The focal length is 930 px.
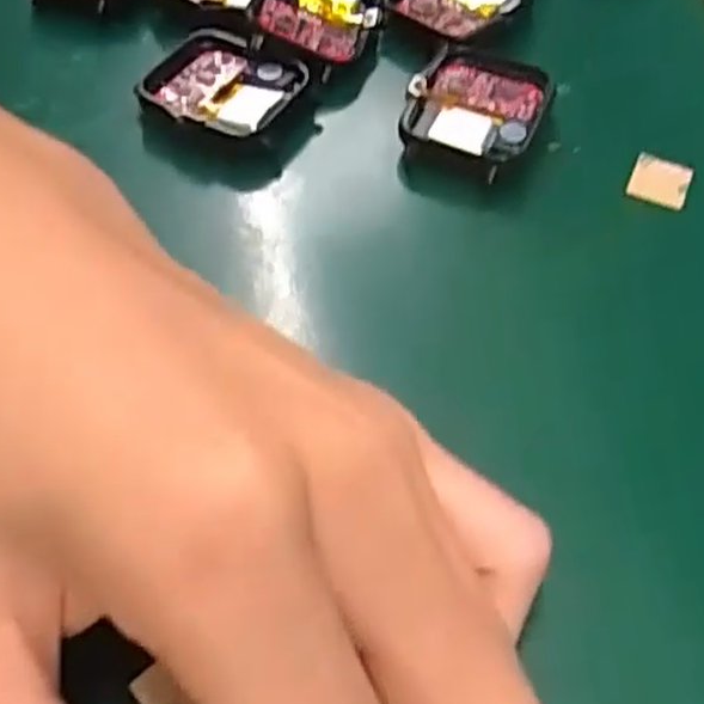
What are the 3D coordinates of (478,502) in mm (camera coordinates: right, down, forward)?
(23, 27, 175)

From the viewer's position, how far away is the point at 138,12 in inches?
11.33

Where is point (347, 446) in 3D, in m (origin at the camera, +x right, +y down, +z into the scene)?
(-0.001, 0.013, 0.137)

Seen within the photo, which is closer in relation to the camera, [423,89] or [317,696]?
[317,696]

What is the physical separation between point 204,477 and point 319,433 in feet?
0.07

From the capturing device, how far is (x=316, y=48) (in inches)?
10.67

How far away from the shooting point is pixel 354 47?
27.9cm

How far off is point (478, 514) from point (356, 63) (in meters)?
0.15

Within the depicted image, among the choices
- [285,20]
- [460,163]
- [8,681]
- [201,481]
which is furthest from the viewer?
[285,20]

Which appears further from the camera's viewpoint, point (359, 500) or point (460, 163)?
point (460, 163)

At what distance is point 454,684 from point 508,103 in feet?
0.57

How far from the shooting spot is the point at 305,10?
28.1 centimetres

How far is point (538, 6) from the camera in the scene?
0.946 feet

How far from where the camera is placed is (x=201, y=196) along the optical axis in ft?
0.88

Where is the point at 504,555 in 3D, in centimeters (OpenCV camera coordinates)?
(2.8, 3.6, 17.3)

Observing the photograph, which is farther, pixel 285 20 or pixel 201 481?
pixel 285 20

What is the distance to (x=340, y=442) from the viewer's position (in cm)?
13.7

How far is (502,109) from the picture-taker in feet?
0.85

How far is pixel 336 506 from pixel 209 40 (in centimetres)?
18.7

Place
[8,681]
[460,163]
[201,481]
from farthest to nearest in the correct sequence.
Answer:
[460,163]
[8,681]
[201,481]

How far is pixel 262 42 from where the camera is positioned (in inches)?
10.45

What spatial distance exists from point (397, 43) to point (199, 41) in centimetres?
6.1

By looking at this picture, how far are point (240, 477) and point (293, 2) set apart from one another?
0.657 feet
